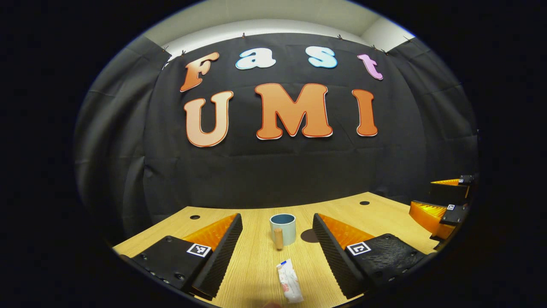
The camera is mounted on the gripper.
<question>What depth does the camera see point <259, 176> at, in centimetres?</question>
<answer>67.5</answer>
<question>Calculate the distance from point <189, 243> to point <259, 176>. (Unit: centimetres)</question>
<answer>61.5</answer>
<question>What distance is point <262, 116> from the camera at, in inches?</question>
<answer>25.6</answer>
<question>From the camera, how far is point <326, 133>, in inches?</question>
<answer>25.7</answer>
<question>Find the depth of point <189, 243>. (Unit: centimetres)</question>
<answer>6.3</answer>
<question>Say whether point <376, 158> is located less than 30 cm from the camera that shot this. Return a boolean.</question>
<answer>false</answer>
